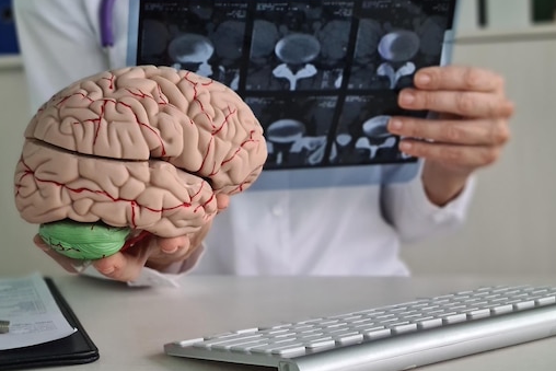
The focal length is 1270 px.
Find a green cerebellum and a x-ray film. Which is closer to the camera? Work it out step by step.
Green cerebellum: pixel (83, 239), depth ≈ 76.9 cm
X-ray film: pixel (305, 61), depth ≈ 95.1 cm
Depths: 76.9 < 95.1
Closer to the camera: green cerebellum
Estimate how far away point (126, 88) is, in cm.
77.2
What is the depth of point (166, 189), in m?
0.767
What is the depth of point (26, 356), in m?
0.726
